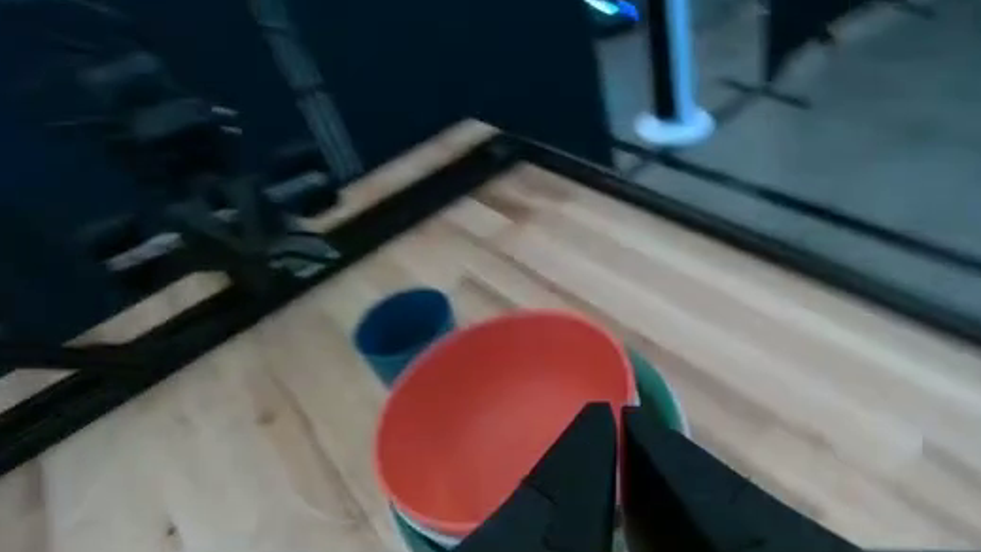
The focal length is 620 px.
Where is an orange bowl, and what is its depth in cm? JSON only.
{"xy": [490, 394], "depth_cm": 38.7}
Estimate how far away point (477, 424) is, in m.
0.379
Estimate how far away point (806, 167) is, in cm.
215.1
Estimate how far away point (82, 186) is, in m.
1.292
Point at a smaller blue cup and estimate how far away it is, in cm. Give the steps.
Location: (405, 322)
Endpoints: (367, 358), (441, 293)
Size in the image = √((441 − 367)² + (358 − 293)²) = 98 px
Physical size ≈ 7.6 cm
Depth = focal length × physical size ÷ size in the image = 620 × 7.6 ÷ 98 = 48.1 cm
